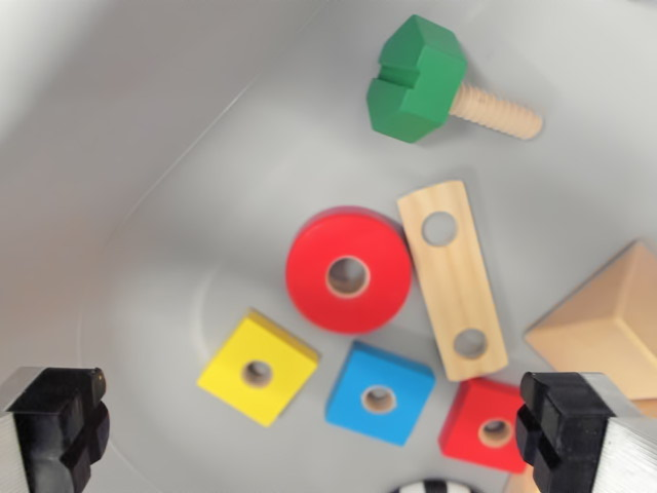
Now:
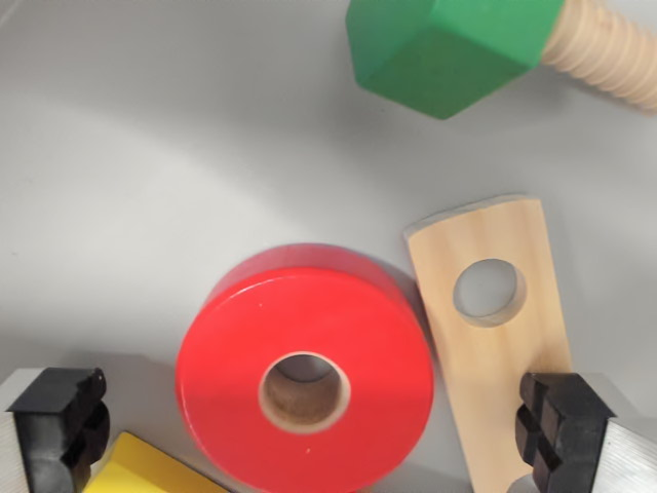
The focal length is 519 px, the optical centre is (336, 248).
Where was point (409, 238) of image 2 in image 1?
[398, 202]
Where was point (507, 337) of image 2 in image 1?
[450, 253]
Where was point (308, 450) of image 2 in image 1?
[348, 308]
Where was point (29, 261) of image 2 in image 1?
[209, 215]
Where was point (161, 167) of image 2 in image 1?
[275, 167]
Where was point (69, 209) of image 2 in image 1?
[230, 188]
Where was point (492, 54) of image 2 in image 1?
[426, 121]
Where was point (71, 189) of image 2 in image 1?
[232, 179]
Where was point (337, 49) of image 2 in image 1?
[361, 110]
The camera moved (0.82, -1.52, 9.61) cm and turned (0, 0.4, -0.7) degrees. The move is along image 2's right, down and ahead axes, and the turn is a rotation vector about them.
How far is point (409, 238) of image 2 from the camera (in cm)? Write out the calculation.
In image 1: (398, 202)
Lens distortion: small
Corrected for the turn = (398, 202) rotated by (0, -0.4, 0.7) degrees = (395, 203)
Parallax in y = 203 − 238 = -35 px
Pixels from centre = 203 − 248 = -45 px
Depth = (focal length × move down − pixels from centre × move ahead) ÷ parallax = (519 × (-1.52) − (-45) × 9.61) ÷ (-35) = (-788.88 − (-432.45)) ÷ (-35) = -356.43 ÷ (-35) = 10.2 cm
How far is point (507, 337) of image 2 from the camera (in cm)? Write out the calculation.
In image 1: (450, 253)
Lens distortion: small
Corrected for the turn = (450, 253) rotated by (0, -0.4, 0.7) degrees = (446, 254)
Parallax in y = 254 − 337 = -83 px
Pixels from centre = 254 − 248 = 6 px
Depth = (focal length × move down − pixels from centre × move ahead) ÷ parallax = (519 × (-1.52) − 6 × 9.61) ÷ (-83) = (-788.88 − 57.66) ÷ (-83) = -846.54 ÷ (-83) = 10.2 cm
